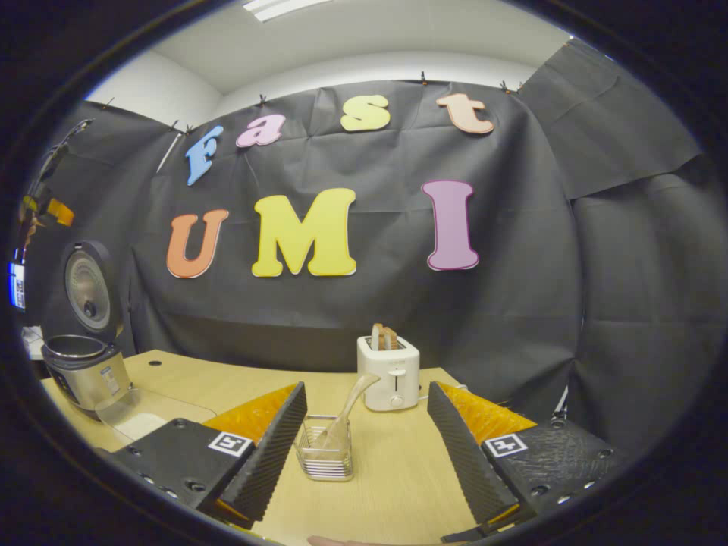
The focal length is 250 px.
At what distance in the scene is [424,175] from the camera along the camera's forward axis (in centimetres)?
75.3

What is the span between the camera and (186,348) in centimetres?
77.1

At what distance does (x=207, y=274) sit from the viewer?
792 mm

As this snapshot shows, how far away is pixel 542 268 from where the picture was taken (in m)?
0.652

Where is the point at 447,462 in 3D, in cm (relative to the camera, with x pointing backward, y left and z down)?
(-25.6, -12.8, 32.1)

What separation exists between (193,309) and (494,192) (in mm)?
1162

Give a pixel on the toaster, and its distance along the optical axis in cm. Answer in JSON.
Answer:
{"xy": [388, 371], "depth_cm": 45.7}

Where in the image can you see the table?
(399, 485)

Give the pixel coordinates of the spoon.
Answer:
(355, 393)

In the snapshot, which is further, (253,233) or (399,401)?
(253,233)

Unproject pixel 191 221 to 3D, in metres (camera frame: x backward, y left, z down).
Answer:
(-0.836, 0.709, -0.264)

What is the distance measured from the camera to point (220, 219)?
0.830m

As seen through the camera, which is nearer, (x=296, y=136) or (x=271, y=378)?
(x=271, y=378)

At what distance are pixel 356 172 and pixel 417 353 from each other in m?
0.675

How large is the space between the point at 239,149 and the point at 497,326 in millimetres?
1275

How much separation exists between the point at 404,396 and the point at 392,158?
808 mm

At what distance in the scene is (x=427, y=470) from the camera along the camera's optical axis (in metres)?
0.243

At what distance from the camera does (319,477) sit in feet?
0.736

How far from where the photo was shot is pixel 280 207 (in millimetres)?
804

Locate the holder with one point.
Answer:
(324,449)

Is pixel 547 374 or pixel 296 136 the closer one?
pixel 547 374
